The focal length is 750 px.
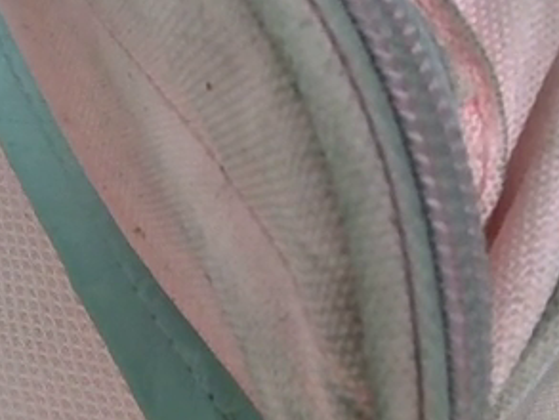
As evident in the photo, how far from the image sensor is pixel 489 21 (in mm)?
70

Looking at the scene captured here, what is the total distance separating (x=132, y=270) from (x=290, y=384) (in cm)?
4.1

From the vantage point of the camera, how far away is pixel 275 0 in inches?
2.47

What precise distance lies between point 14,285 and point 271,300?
2.87 inches

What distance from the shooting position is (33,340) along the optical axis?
12.1 cm

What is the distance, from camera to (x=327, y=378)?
0.202 feet

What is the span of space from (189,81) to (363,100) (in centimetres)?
2.2

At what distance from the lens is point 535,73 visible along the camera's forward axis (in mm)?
69

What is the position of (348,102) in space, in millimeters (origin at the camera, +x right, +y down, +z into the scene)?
(6, -9, 60)

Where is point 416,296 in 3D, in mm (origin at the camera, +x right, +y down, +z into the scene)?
(11, 7, 58)

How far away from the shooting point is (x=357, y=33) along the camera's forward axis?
0.06 meters

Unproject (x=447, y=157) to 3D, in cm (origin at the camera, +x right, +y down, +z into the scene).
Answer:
(1.4, -0.4, 6.0)

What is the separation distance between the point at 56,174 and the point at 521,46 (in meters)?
0.07

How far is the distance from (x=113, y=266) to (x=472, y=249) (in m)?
0.06

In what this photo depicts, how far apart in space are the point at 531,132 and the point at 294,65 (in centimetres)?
2.4

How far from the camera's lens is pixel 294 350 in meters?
0.06

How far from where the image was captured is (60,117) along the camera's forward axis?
121 millimetres

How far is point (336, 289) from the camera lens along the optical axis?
6.1 centimetres
